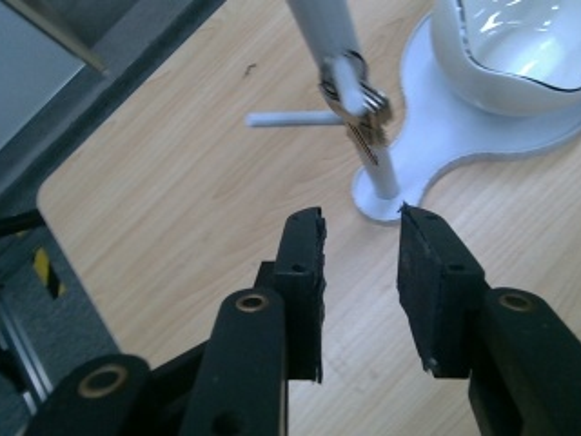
Comparing how far point (376, 327) and point (207, 84) are from the camera, the nearer is point (376, 327).
In camera coordinates, point (255, 380) has a depth of 5.4 centimeters.
The camera's distance to point (238, 346) comes out to 6.1 centimeters.
Along the camera's viewing axis, point (113, 193) is 43.9 centimeters out.
